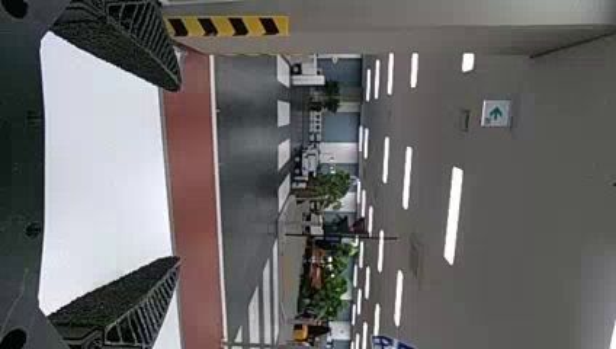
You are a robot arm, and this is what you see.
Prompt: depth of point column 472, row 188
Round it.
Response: Around 3.55 m.

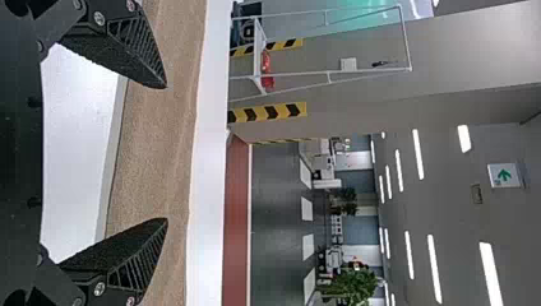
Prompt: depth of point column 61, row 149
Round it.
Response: Around 0.27 m.

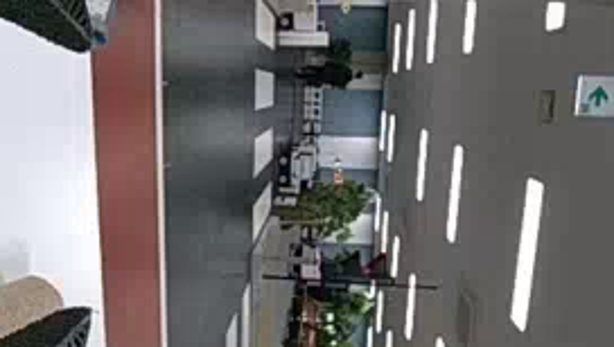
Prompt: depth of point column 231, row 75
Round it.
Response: Around 5.10 m.

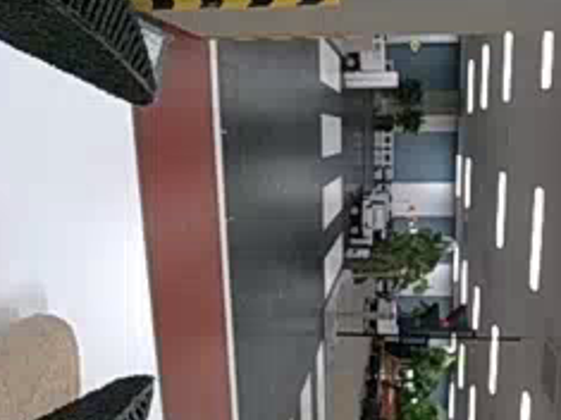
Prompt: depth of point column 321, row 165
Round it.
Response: Around 6.52 m.

